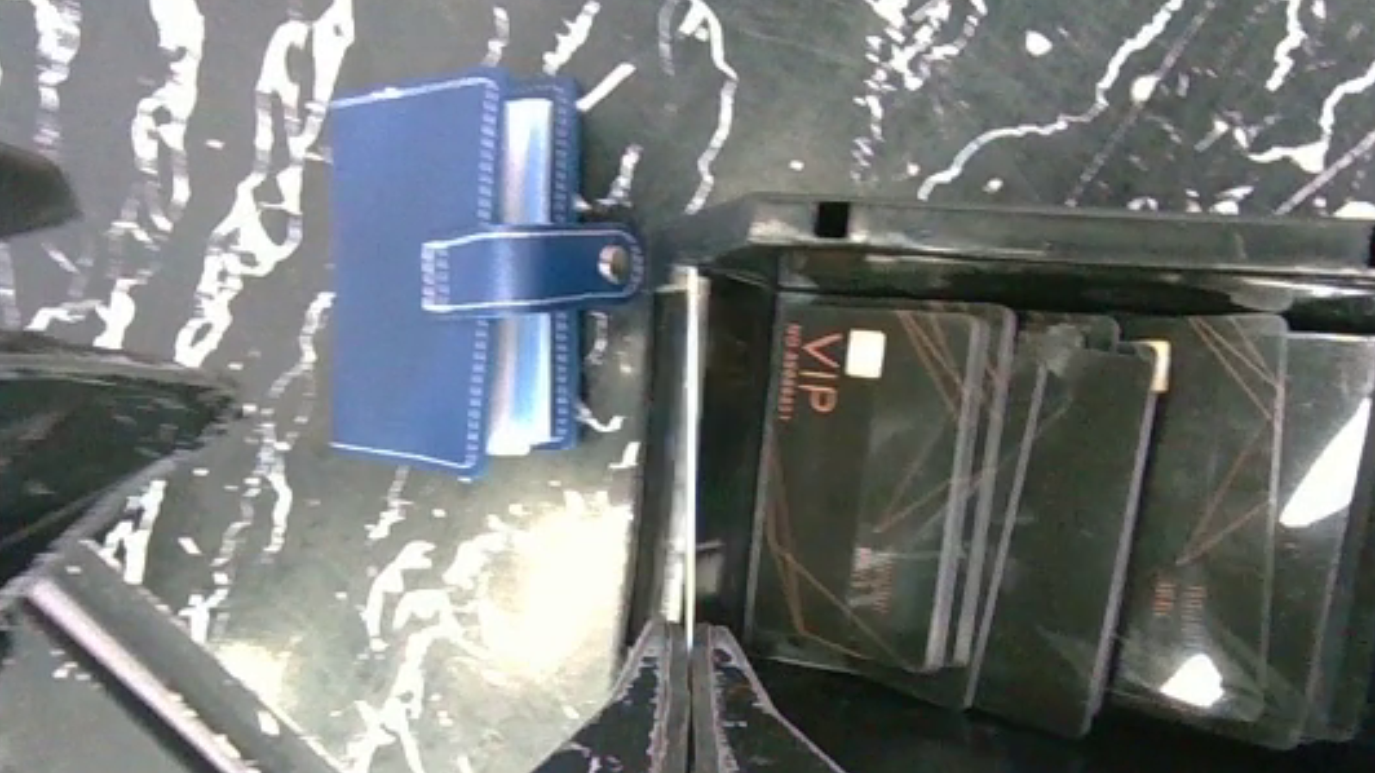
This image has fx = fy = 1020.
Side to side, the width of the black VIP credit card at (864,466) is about 5.2 centimetres.
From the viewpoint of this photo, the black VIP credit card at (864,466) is 25.6 centimetres away.
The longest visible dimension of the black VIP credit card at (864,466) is 8.8 centimetres.
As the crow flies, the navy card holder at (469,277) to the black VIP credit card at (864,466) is 11.0 centimetres.
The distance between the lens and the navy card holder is 25.3 centimetres.
